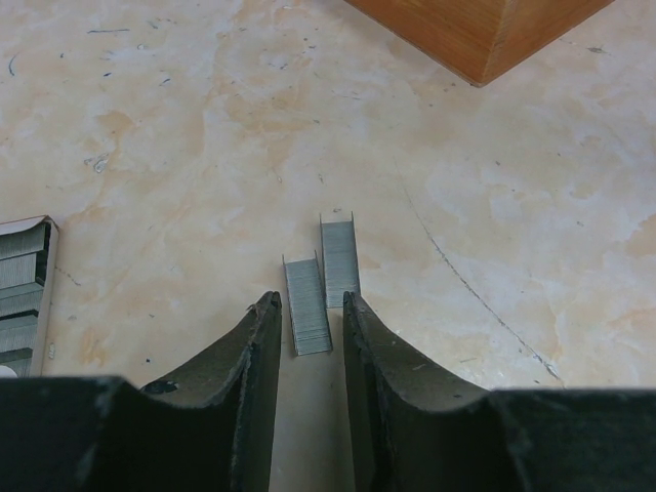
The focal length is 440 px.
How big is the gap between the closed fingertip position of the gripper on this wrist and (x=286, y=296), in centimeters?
1.6

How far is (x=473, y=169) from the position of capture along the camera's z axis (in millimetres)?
189

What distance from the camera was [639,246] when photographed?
16.8 cm

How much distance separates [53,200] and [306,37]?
0.151 m

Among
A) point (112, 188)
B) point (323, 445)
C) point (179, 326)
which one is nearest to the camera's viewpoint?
point (323, 445)

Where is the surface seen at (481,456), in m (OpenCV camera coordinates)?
(0.014, 0.019, 0.040)

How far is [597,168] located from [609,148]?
0.045 ft

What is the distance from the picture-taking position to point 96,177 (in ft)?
0.634

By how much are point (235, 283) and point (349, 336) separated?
59 mm

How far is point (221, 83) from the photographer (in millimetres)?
221

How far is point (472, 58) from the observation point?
0.205 meters

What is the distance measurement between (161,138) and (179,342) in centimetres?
10.1

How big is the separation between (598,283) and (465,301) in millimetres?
48

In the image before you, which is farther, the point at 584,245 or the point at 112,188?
the point at 112,188

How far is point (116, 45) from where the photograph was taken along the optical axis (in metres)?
0.240

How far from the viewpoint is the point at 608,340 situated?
151 mm

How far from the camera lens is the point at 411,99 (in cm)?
21.1

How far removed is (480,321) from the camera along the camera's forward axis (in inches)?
6.12

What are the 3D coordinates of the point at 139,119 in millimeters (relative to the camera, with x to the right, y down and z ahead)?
(-92, -62, 211)

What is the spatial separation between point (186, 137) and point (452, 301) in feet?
0.454

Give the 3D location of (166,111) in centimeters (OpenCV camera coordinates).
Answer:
(-7.9, -6.6, 21.3)

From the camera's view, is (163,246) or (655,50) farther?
(655,50)

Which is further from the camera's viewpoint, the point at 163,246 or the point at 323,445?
the point at 163,246

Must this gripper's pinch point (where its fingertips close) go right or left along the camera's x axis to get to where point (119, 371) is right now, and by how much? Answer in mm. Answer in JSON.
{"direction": "left", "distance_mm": 66}

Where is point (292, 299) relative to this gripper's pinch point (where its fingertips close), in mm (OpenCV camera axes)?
(-7, 0, 11)

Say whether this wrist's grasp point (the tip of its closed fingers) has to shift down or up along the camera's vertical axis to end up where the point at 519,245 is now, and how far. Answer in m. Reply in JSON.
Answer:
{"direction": "up", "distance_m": 0.020}

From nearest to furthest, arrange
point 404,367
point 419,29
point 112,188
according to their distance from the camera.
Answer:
1. point 404,367
2. point 112,188
3. point 419,29
